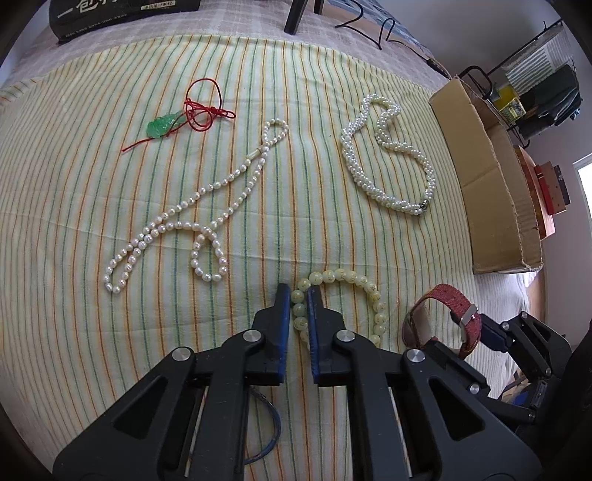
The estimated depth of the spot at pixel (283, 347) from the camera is 7 cm.
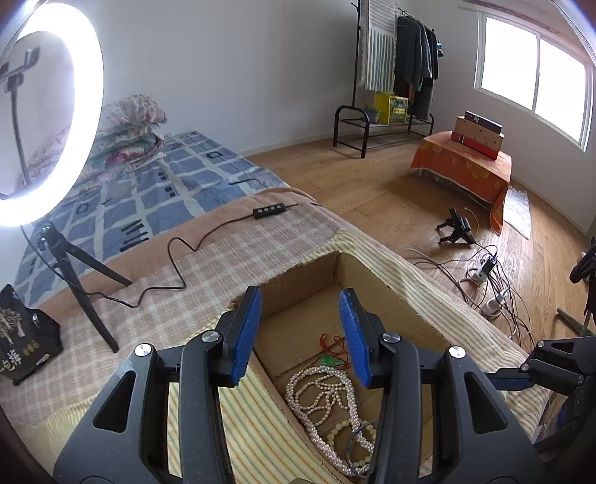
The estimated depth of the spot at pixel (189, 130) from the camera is 126 cm.
